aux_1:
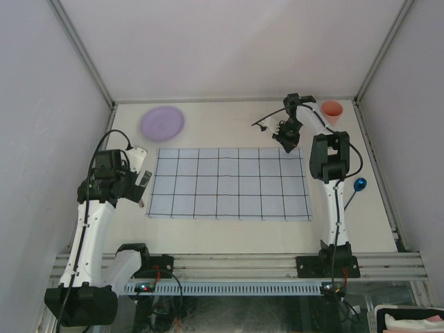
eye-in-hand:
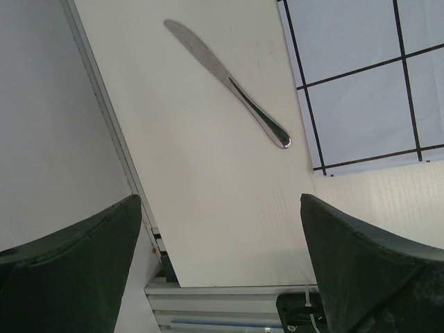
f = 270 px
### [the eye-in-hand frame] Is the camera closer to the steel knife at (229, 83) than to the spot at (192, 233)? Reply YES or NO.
YES

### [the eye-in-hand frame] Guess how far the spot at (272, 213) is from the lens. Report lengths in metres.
0.313

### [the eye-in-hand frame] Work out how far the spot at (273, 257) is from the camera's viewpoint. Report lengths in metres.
0.329

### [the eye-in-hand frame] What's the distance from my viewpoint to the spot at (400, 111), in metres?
0.239

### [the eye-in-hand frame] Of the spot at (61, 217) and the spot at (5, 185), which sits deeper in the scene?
spot at (61, 217)

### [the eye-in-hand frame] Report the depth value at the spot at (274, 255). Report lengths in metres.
0.328

